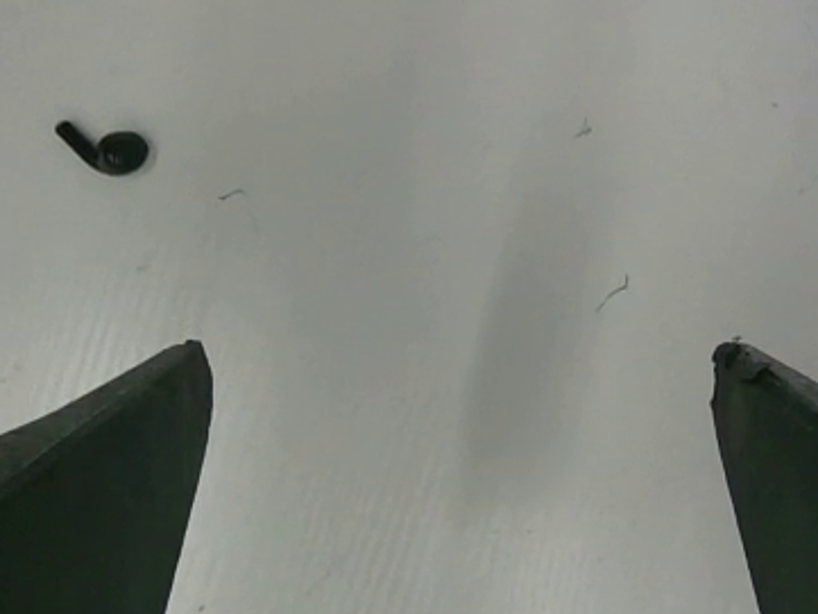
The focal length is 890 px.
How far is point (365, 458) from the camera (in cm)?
29.4
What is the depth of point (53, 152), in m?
0.302
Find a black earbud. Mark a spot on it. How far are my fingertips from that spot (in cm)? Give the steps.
Where the fingertips would meet: pixel (460, 361), depth ≈ 14.9 cm
Black earbud: pixel (121, 155), depth ≈ 29.7 cm
Ahead = object depth - fingertip depth = 29.7 - 14.9 = 14.8 cm
Right of the fingertips ≈ -11.6 cm
Down from the fingertips ≈ -5.3 cm
Distance = sqrt(ahead^2 + right^2 + down^2) = sqrt(14.8^2 + (-11.6)^2 + (-5.3)^2) = 19.5 cm
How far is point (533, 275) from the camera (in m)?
0.306
